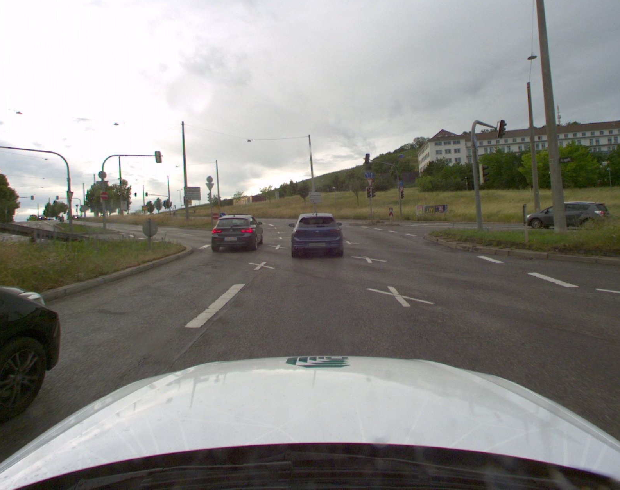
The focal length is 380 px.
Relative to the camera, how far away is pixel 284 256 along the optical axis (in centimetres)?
1314

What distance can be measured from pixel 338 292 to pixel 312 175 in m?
47.6

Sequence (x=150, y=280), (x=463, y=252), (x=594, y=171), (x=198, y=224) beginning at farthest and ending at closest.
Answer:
(x=594, y=171), (x=198, y=224), (x=463, y=252), (x=150, y=280)

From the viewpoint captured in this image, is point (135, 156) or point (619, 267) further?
point (135, 156)

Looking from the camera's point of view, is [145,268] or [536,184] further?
[536,184]

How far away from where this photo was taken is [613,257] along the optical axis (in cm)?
972

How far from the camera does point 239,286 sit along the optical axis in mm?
8308

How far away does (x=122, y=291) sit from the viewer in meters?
7.90

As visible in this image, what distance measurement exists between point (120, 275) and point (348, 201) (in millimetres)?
63141

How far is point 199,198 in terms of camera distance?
145 ft

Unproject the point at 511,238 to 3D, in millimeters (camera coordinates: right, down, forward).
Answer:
(6641, -230, 12495)

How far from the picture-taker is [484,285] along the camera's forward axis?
7686 millimetres

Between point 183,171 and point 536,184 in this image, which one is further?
point 183,171

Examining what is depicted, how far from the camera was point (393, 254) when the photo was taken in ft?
41.7

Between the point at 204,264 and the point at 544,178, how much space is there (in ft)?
209

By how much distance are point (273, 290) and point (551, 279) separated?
5.86 m

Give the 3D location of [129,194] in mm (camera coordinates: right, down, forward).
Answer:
(-37184, -10399, 77569)

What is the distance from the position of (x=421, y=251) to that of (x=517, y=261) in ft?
10.5

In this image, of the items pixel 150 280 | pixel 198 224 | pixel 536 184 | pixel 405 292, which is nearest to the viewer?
pixel 405 292

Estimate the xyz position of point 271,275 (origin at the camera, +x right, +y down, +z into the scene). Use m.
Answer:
(-0.96, 0.72, 9.44)

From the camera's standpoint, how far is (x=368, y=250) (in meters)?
14.0

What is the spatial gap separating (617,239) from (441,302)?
7.29 m

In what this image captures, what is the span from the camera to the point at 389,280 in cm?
837
